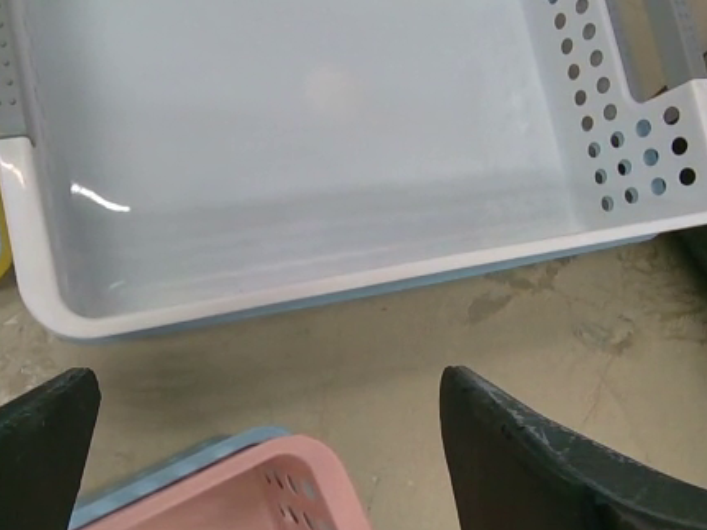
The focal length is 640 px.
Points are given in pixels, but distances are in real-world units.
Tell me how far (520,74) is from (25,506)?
0.345 metres

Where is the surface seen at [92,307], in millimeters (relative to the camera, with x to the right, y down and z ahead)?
(-125, 20, 297)

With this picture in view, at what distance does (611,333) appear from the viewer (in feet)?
1.342

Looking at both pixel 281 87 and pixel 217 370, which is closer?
pixel 217 370

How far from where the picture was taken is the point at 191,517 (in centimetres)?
27.4

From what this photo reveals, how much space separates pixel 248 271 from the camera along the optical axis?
329mm

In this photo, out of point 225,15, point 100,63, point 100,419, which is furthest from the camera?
point 225,15

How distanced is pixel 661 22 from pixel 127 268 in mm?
278

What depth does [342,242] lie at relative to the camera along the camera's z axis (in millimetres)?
349

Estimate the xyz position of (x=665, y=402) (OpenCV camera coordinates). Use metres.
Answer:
(0.196, 0.087, 0.416)

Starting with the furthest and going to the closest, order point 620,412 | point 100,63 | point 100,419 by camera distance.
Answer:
1. point 620,412
2. point 100,63
3. point 100,419

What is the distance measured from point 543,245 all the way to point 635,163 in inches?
4.35

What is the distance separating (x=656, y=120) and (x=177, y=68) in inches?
9.44

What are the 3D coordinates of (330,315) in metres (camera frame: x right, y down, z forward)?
(-0.013, 0.027, 0.341)

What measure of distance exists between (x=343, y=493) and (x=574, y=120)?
0.249m

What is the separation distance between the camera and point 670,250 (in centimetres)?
43.8

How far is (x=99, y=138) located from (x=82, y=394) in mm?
212

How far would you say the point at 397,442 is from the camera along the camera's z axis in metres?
0.344

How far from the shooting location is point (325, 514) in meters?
0.208

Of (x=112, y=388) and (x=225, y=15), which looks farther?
(x=225, y=15)

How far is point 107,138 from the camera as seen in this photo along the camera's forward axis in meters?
0.312

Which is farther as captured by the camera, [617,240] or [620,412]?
[620,412]

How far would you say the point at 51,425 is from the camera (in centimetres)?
11.4
